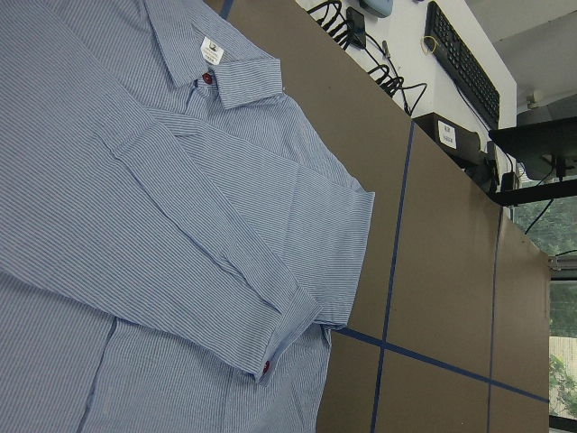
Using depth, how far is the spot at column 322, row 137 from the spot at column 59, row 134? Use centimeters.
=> 34.0 cm
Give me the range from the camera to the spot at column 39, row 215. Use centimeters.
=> 32.3 cm
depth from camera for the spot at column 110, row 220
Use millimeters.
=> 361 mm
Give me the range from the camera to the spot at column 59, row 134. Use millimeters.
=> 341 mm
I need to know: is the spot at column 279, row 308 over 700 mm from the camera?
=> no
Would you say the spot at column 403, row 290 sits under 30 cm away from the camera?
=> no
